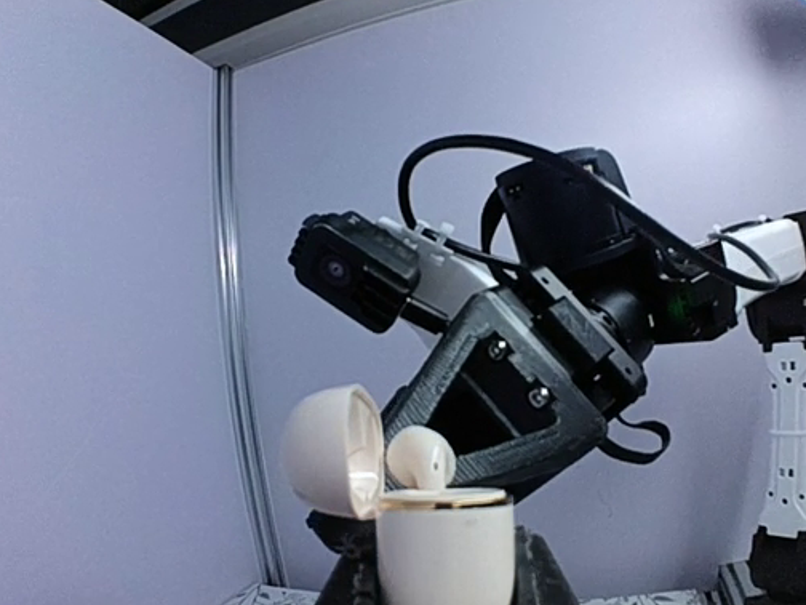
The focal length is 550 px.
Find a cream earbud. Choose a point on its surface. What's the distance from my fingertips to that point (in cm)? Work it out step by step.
Where the fingertips would meet: pixel (446, 558), depth ~ 9.4 cm
Cream earbud: pixel (419, 453), depth ~ 10.1 cm
Ahead = object depth - fingertip depth = 10.1 - 9.4 = 0.7 cm
Right of the fingertips ~ -0.5 cm
Down from the fingertips ~ -1.9 cm
Straight-line distance = sqrt(ahead**2 + right**2 + down**2) = sqrt(0.7**2 + (-0.5)**2 + (-1.9)**2) = 2.1 cm
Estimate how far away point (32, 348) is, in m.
0.512
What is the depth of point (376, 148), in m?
0.832
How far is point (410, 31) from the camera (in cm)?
82.6
